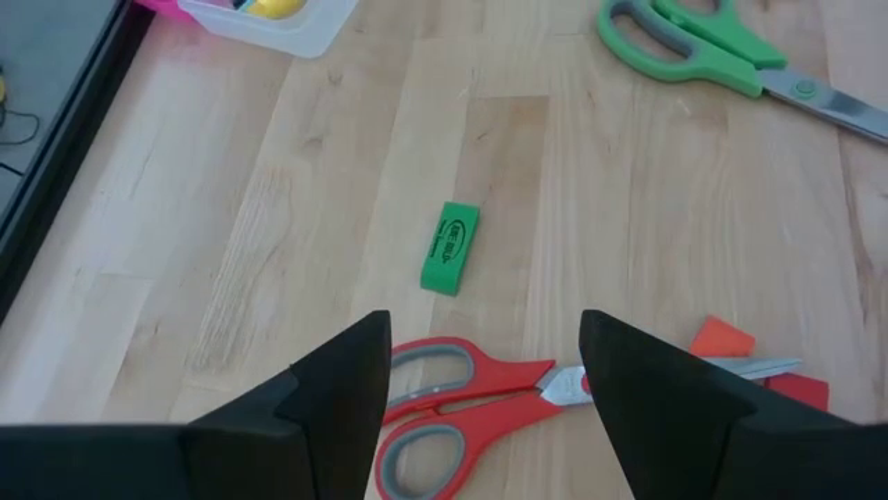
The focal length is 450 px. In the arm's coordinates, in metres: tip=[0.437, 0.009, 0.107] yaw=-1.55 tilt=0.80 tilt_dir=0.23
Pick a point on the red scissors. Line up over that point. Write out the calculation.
Red scissors: pixel (527, 396)
Spot straight below the gripper: (520, 388)
Gap right in the picture ≈ 0.003 m
Gap up in the picture ≈ -0.003 m
Picture right, in the arm's axes = (cos(yaw), sin(yaw)) = (cos(-1.55), sin(-1.55)) = (0.021, -1.000)
Picture up, in the arm's axes = (-sin(yaw), cos(yaw)) = (1.000, 0.021)
Move = gap right * picture right + gap up * picture up = 0.003 * (0.021, -1.000) + (-0.003) * (1.000, 0.021) = (-0.003, -0.003) m
Goal = tip + move = (0.437, 0.009) + (-0.003, -0.003) = (0.434, 0.006) m
Distance to move = sqrt((-0.003)^2 + (-0.003)^2) = 0.004 m
Lined up before the move (within 0.02 m)? 0.004 < 0.02, so yes
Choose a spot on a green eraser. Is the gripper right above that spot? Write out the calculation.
Green eraser: pixel (451, 249)
Spot straight below the gripper: (520, 388)
Gap right in the picture ≈ -0.032 m
Gap up in the picture ≈ 0.072 m
Picture right, in the arm's axes = (cos(yaw), sin(yaw)) = (cos(-1.55), sin(-1.55)) = (0.021, -1.000)
Picture up, in the arm's axes = (-sin(yaw), cos(yaw)) = (1.000, 0.021)
Move = gap right * picture right + gap up * picture up = -0.032 * (0.021, -1.000) + 0.072 * (1.000, 0.021) = (0.071, 0.034) m
Goal = tip + move = (0.437, 0.009) + (0.071, 0.034) = (0.508, 0.043) m
Distance to move = sqrt(0.071^2 + 0.034^2) = 0.079 m
Lined up (within 0.02 m)? 0.079 >= 0.02, so no
